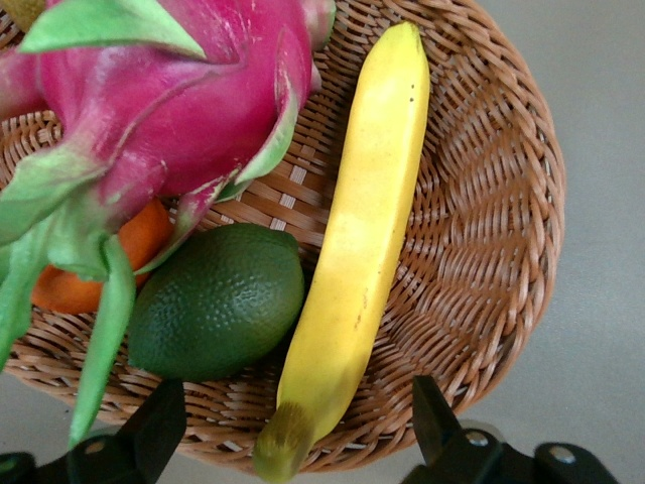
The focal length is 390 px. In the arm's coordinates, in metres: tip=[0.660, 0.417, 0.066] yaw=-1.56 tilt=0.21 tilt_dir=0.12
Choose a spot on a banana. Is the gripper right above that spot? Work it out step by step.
Banana: pixel (330, 348)
Where the gripper would land: (299, 385)
Offset right in the image: about 0.013 m
Offset up in the image: about 0.015 m
Image right, in the arm's axes = (cos(yaw), sin(yaw)) = (cos(-1.56), sin(-1.56)) = (0.011, -1.000)
Image up, in the arm's axes = (-sin(yaw), cos(yaw)) = (1.000, 0.011)
Move = offset right * image right + offset up * image up = 0.013 * (0.011, -1.000) + 0.015 * (1.000, 0.011) = (0.015, -0.013) m
New position = tip + move = (0.660, 0.417) + (0.015, -0.013) = (0.675, 0.404) m
Distance to move = sqrt(0.015^2 + (-0.013)^2) = 0.01985 m
Lined up (within 0.02 m)? 0.01985 < 0.02, so yes
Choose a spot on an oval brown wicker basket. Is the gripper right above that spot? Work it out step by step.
Oval brown wicker basket: pixel (474, 284)
Where the gripper would land: (299, 385)
Offset right in the image: about 0.082 m
Offset up in the image: about 0.040 m
Image right, in the arm's axes = (cos(yaw), sin(yaw)) = (cos(-1.56), sin(-1.56)) = (0.011, -1.000)
Image up, in the arm's axes = (-sin(yaw), cos(yaw)) = (1.000, 0.011)
Move = offset right * image right + offset up * image up = 0.082 * (0.011, -1.000) + 0.040 * (1.000, 0.011) = (0.041, -0.082) m
New position = tip + move = (0.660, 0.417) + (0.041, -0.082) = (0.701, 0.335) m
Distance to move = sqrt(0.041^2 + (-0.082)^2) = 0.092 m
Lined up (within 0.02 m)? 0.092 >= 0.02, so no
